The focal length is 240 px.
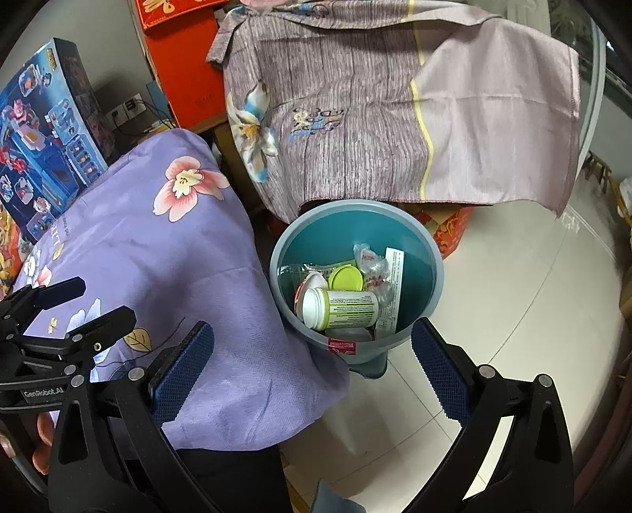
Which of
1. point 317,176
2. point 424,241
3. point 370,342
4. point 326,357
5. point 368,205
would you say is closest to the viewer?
point 370,342

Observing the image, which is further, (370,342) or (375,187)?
(375,187)

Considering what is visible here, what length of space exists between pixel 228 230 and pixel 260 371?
17.8 cm

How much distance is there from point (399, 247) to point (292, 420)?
0.301 metres

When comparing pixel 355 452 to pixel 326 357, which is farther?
pixel 355 452

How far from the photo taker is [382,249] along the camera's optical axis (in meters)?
0.403

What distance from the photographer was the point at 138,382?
5.7cm

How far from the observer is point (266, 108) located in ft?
1.667

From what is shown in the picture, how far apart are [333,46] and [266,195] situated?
439mm

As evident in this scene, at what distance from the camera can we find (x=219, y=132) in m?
0.573

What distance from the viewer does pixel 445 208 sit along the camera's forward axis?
1.835 ft

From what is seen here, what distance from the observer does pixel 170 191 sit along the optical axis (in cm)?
35.3

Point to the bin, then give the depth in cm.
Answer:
[395,237], 37.5 cm

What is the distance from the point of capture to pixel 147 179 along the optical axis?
40.4 cm

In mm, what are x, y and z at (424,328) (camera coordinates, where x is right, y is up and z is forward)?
(48, -33, 94)

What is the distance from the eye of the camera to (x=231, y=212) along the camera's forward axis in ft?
1.095

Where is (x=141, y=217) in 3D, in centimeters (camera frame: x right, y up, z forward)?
(-30.0, 6.4, 34.6)

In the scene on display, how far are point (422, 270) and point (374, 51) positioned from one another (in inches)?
20.82
